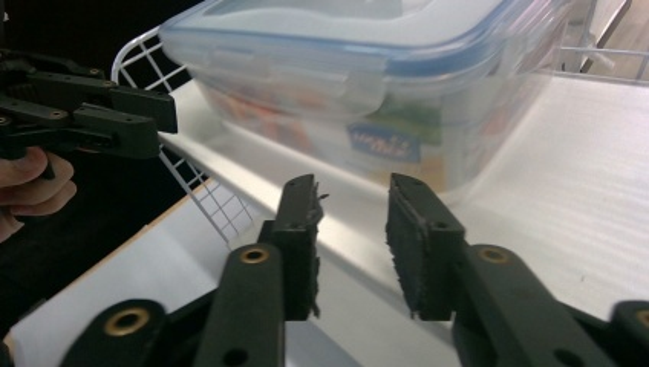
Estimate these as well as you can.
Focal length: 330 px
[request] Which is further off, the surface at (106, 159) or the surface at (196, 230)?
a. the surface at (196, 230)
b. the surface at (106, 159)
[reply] b
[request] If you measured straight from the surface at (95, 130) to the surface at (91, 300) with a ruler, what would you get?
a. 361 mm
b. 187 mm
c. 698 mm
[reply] a
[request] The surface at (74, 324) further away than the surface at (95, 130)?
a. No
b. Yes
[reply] b
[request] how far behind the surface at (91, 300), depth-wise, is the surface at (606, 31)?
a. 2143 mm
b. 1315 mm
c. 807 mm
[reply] c
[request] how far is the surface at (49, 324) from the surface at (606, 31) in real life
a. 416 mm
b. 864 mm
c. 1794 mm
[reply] c
